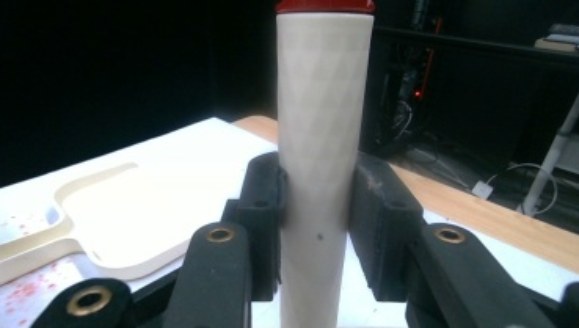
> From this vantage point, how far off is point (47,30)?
Somewhere near 88.0 cm.
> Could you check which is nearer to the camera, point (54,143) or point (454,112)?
Point (54,143) sits closer.
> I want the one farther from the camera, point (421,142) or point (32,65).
I'd go with point (421,142).
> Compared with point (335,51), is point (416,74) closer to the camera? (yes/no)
No
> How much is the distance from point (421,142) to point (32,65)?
They're about 177.4 cm apart.
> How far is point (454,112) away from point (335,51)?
Estimated: 188.4 cm.
